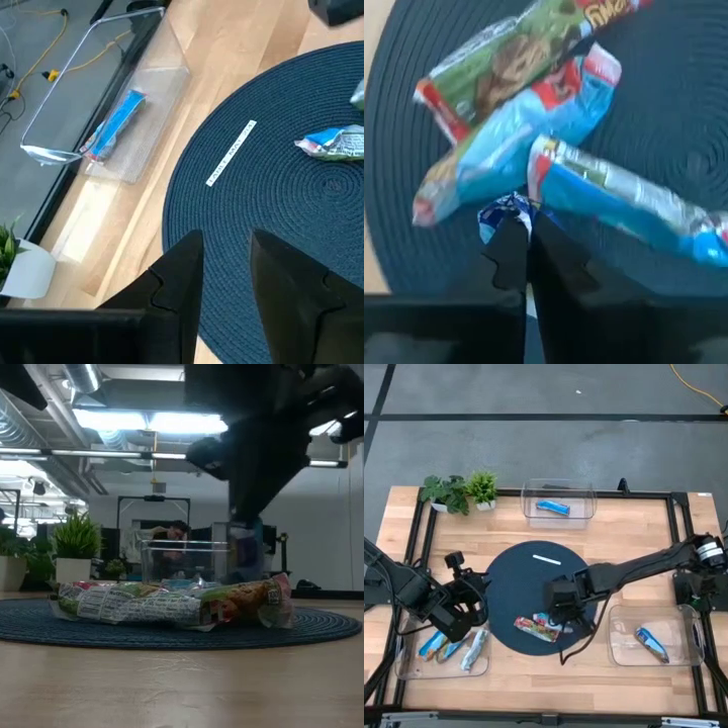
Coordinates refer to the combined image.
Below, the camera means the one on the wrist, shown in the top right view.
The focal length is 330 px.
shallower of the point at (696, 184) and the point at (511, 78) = point at (511, 78)
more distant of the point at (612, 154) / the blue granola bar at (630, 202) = point at (612, 154)
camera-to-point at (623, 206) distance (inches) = 6.5
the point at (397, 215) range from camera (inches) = 6.7
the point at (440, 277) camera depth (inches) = 7.0
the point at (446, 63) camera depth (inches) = 6.1
